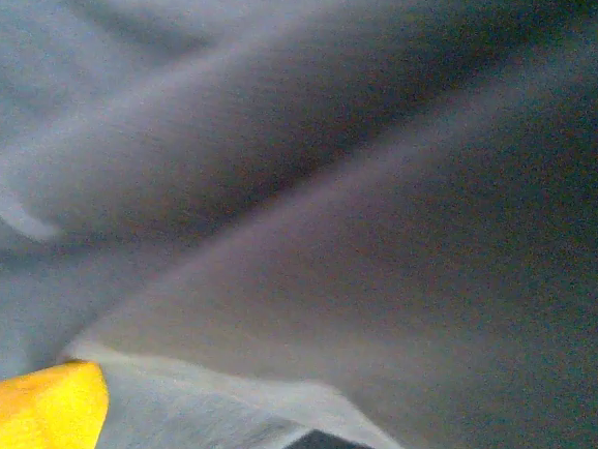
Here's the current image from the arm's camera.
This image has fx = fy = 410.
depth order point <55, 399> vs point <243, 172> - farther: Point <243, 172>
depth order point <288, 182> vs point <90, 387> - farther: Point <288, 182>
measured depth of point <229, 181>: 6.1 in
